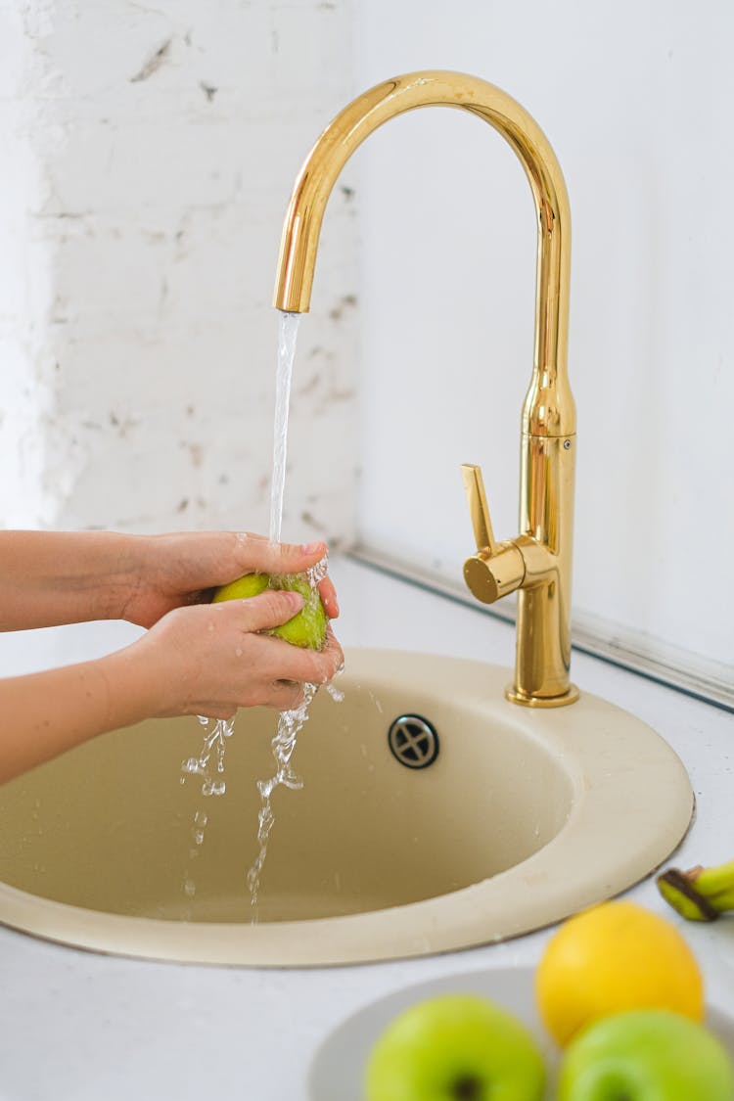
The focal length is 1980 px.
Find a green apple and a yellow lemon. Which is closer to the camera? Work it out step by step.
Green apple: pixel (300, 621), depth ~ 115.2 cm
Yellow lemon: pixel (616, 968), depth ~ 85.2 cm
Compare the depths: 85.2 < 115.2
Closer to the camera: yellow lemon
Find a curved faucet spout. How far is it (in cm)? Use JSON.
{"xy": [548, 376], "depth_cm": 120.1}
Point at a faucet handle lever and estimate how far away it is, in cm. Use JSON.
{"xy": [489, 553], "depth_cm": 120.0}
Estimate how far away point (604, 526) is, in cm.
138.3
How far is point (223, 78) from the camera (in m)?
1.547
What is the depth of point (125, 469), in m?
1.573
